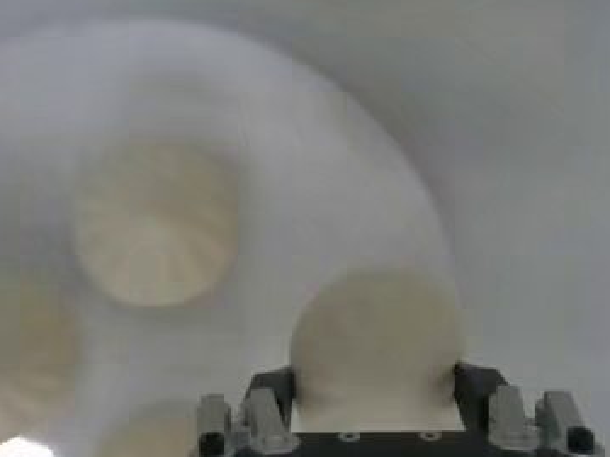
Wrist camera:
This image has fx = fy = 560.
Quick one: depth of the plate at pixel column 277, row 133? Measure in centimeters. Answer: Maybe 30.2 cm.
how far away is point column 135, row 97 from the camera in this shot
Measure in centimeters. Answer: 28.4 cm.
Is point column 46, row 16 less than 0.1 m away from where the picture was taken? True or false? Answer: False.
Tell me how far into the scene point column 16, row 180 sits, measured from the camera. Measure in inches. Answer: About 10.8 in.
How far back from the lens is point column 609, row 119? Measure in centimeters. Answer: Its depth is about 37.4 cm.
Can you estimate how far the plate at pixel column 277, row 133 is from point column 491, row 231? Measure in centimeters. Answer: roughly 14.9 cm
